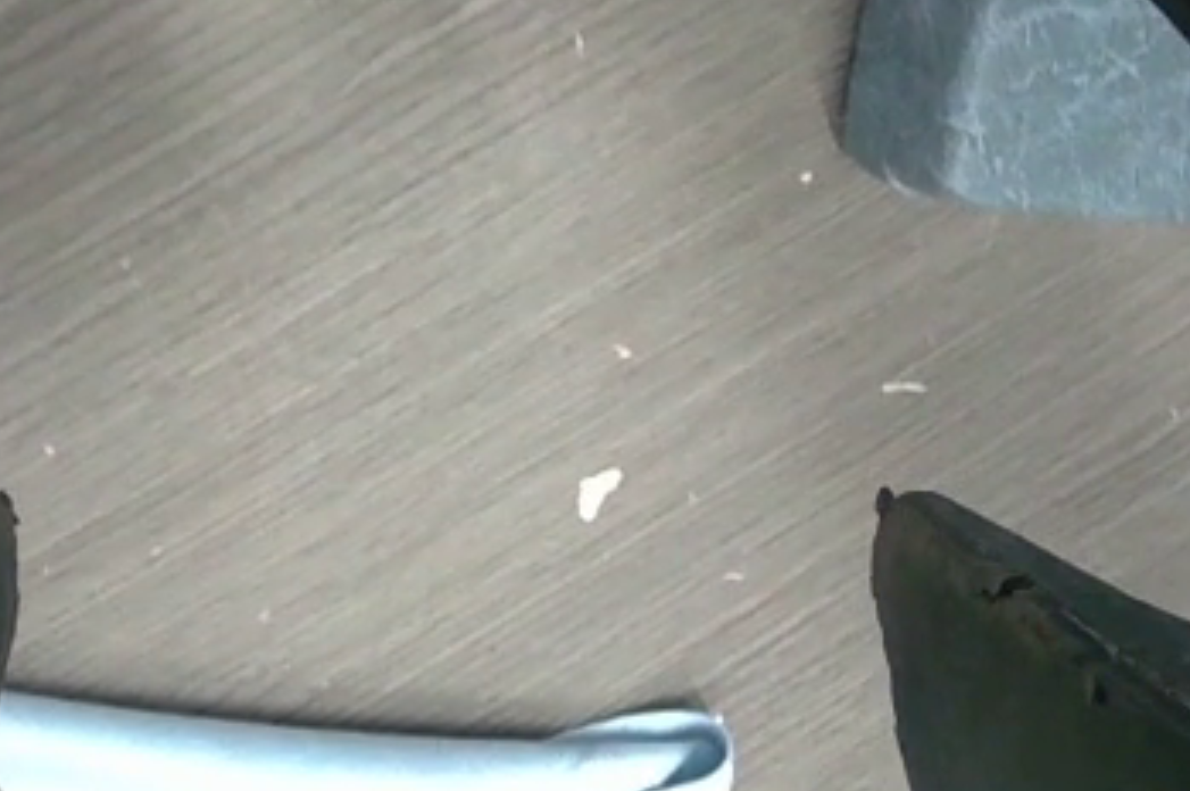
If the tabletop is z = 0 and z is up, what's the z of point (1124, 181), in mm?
35 millimeters
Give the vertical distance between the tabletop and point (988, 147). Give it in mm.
34 millimeters
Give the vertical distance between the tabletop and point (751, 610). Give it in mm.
0 millimeters
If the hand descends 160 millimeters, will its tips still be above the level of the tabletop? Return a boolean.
false
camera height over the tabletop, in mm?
222 millimeters
